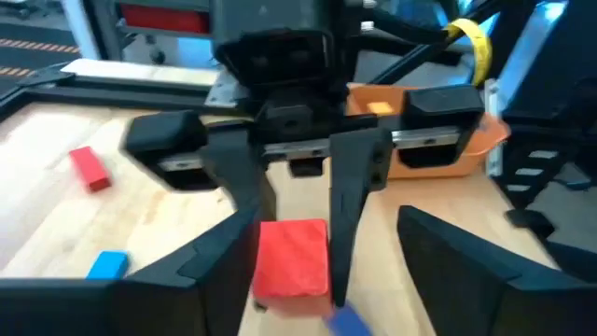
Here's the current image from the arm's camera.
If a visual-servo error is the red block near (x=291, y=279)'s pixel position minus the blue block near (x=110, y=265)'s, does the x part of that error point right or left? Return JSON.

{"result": "right"}

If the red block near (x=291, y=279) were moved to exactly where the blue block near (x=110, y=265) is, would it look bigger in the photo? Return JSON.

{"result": "no"}

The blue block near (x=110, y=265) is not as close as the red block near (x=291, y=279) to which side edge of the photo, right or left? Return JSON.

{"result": "right"}

